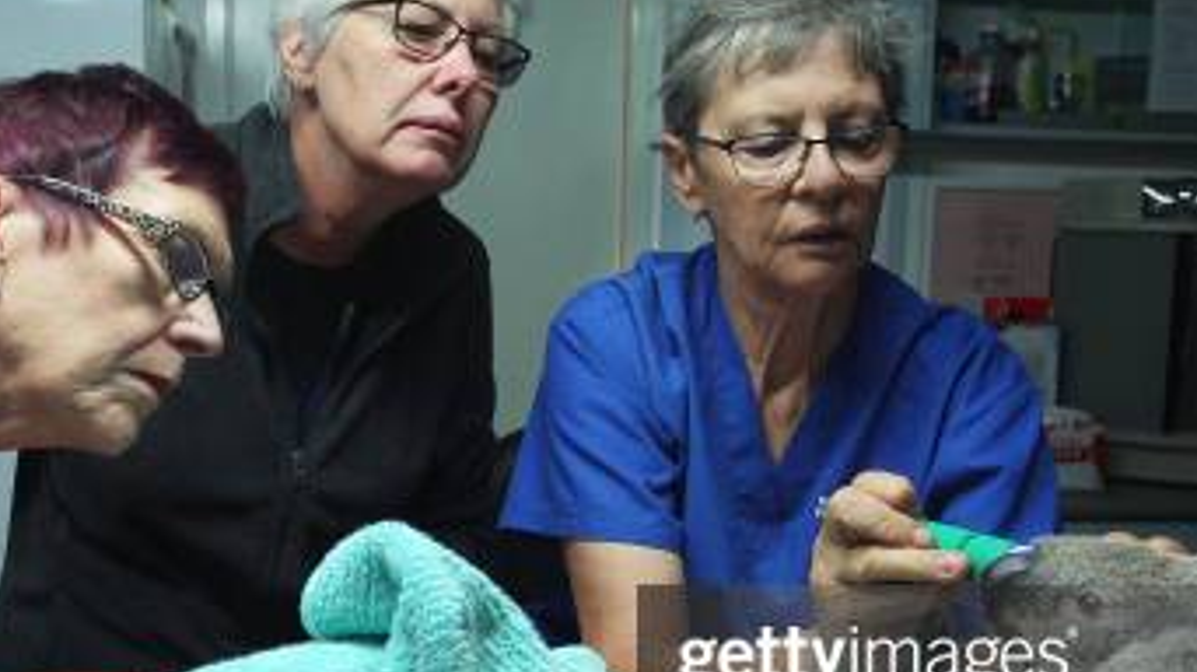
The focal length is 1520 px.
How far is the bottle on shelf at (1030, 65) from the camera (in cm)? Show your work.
Endpoints: (1030, 25), (1030, 117)
Real span ~ 20.4 cm
Apparent span = 117 - 25 = 92 px
Depth = focal length * real span / apparent span = 1520 * 20.4 / 92 = 337.0 cm
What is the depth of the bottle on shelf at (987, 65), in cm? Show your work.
Endpoints: (989, 21), (989, 121)
Real span ~ 22.1 cm
Apparent span = 121 - 21 = 100 px
Depth = focal length * real span / apparent span = 1520 * 22.1 / 100 = 335.9 cm
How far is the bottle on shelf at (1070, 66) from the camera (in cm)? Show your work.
Endpoints: (1069, 28), (1069, 115)
Real span ~ 19.5 cm
Apparent span = 115 - 28 = 87 px
Depth = focal length * real span / apparent span = 1520 * 19.5 / 87 = 340.7 cm
